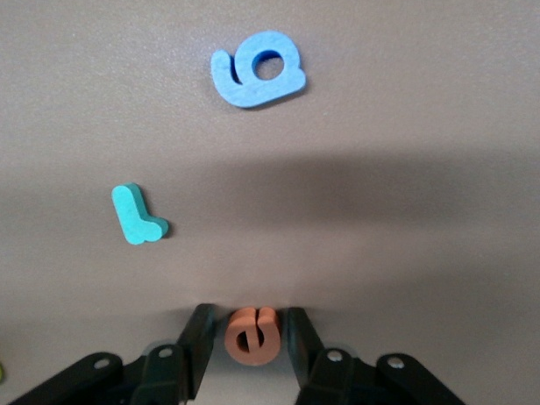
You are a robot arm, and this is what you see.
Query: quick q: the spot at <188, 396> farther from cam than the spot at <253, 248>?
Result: Nope
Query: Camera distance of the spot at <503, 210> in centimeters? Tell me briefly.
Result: 13.6 cm.
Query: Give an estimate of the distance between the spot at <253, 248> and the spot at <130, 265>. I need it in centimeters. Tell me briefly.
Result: Approximately 5.7 cm.
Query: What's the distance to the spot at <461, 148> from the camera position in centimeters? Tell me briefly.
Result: Depth: 13.2 cm.
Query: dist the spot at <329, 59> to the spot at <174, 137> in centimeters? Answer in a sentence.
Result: I'd say 6.8 cm.
